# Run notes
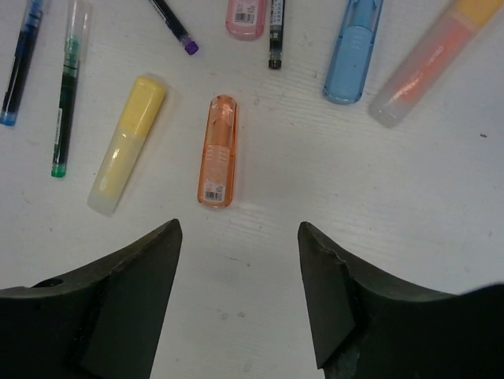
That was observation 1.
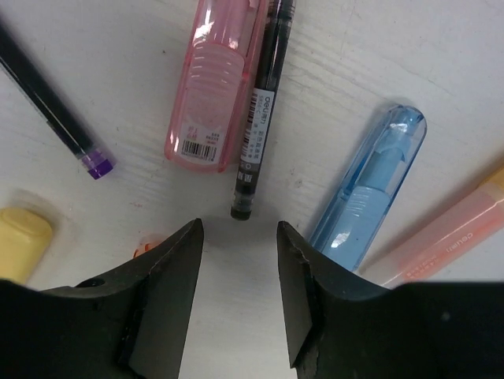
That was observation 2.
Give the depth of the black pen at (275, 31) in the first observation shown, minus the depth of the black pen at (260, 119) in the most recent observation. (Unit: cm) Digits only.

9.0

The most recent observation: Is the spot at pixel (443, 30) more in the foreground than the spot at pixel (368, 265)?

Yep

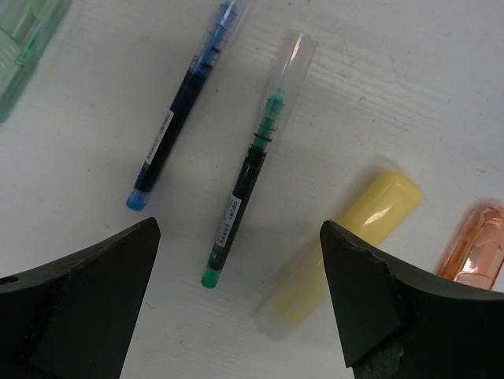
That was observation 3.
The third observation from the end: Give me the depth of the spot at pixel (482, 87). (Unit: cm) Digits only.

21.3

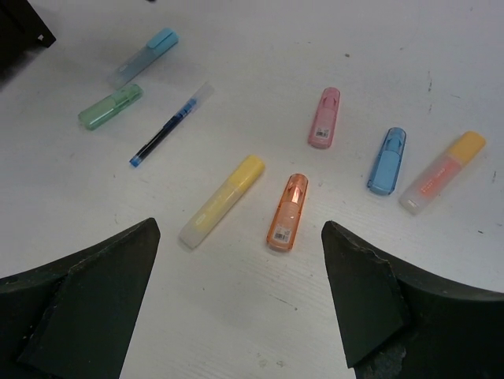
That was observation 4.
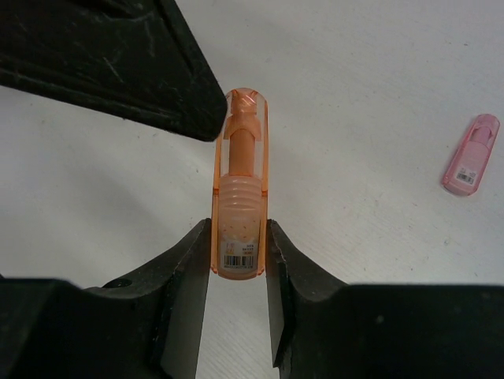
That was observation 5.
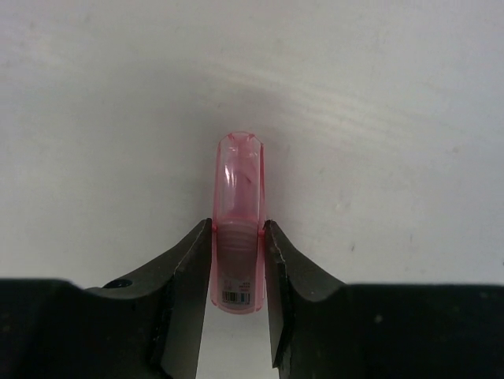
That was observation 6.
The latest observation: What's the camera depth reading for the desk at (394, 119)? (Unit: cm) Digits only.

14.5

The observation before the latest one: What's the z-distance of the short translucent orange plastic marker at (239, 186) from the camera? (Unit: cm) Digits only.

13.3

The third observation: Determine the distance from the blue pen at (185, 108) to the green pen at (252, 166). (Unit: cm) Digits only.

4.3

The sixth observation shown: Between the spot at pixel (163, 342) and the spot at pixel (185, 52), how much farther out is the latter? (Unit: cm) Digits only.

7.2

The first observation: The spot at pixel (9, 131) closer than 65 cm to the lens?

Yep

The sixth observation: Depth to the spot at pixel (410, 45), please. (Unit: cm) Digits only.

13.7

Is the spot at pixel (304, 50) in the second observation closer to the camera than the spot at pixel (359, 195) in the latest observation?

Yep

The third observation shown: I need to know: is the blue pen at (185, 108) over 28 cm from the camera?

Nope

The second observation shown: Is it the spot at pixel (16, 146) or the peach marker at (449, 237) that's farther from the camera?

peach marker at (449, 237)

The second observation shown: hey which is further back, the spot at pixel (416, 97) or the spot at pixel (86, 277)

spot at pixel (86, 277)

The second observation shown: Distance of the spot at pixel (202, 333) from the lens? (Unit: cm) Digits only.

18.0

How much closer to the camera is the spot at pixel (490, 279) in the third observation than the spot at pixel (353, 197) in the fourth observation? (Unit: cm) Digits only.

16.6

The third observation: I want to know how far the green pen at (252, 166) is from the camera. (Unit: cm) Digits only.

15.7

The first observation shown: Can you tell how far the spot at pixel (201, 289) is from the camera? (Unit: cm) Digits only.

27.4

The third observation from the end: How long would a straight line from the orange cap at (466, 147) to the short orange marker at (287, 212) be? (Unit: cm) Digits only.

20.6

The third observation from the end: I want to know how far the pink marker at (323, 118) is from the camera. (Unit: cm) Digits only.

35.9

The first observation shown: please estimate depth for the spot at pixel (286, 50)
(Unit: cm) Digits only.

22.5

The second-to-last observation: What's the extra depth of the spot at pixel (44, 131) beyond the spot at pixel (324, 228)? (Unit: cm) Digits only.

7.7

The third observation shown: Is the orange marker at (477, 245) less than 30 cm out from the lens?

Yep

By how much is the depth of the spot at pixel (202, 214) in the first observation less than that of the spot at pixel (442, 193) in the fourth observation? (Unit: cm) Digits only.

6.6

